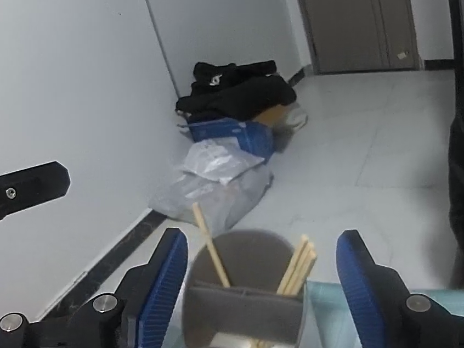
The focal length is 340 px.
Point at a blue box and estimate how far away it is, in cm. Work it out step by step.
Position in the image: (255, 137)
Opposite edges: (191, 122), (274, 144)
Span in pixels = √((274 − 191)² + (144 − 122)²) = 86 px
Real span ≈ 40.6 cm
Depth = focal length × real span / span in pixels = 340 × 40.6 / 86 = 160.5 cm
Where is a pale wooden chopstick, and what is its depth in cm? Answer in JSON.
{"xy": [213, 256], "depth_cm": 28.1}
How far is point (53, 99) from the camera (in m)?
0.960
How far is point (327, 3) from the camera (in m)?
2.366
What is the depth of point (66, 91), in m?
1.001
